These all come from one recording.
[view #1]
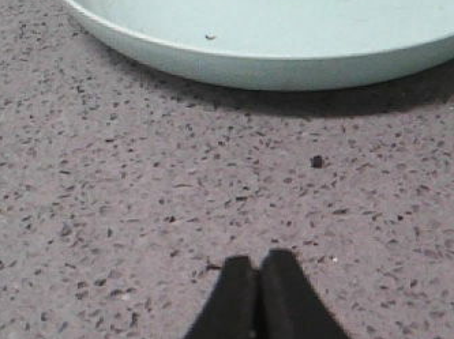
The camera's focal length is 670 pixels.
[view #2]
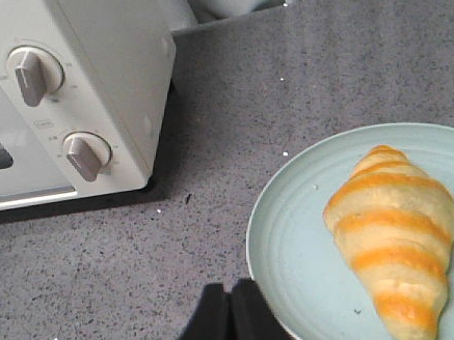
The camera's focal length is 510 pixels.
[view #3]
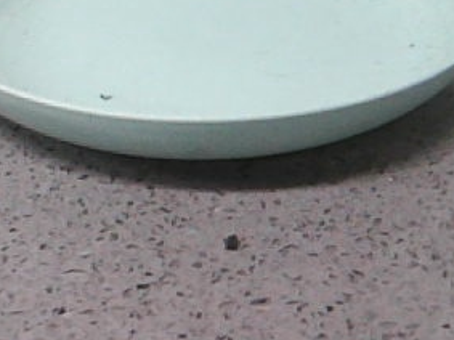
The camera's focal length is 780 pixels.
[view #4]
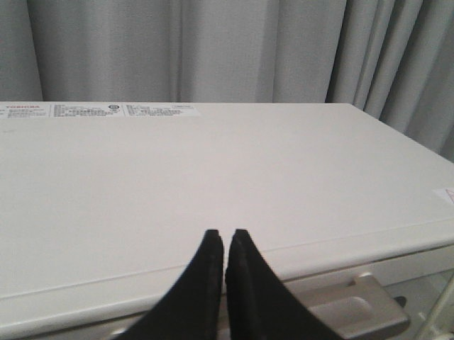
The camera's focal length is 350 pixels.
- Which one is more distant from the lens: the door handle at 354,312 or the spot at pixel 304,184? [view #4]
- The spot at pixel 304,184.
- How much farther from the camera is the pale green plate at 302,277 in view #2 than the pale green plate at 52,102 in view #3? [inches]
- 5.6 inches.
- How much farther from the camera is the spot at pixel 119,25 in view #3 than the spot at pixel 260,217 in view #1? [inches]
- 4.3 inches.
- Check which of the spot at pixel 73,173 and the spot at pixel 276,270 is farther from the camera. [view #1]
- The spot at pixel 73,173.
